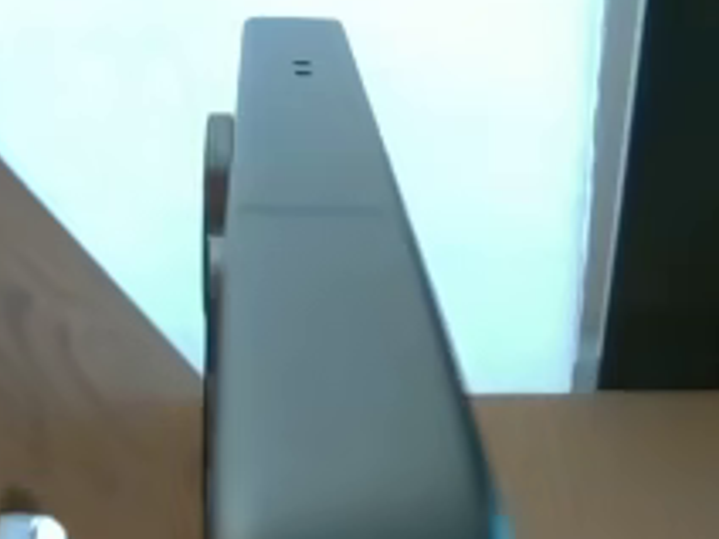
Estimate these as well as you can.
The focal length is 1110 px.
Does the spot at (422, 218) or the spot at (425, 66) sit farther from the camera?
spot at (422, 218)
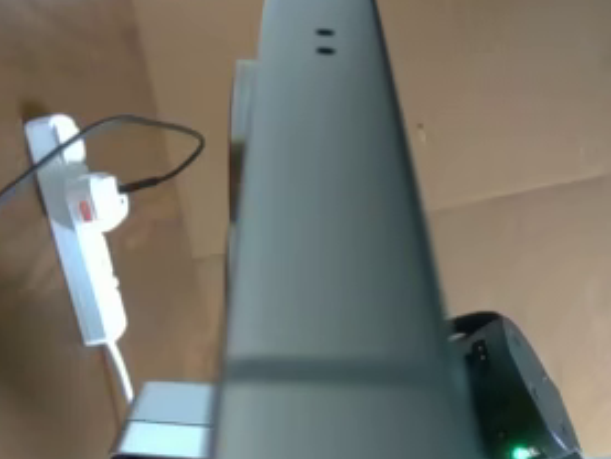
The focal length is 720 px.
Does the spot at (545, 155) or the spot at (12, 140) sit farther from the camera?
spot at (545, 155)
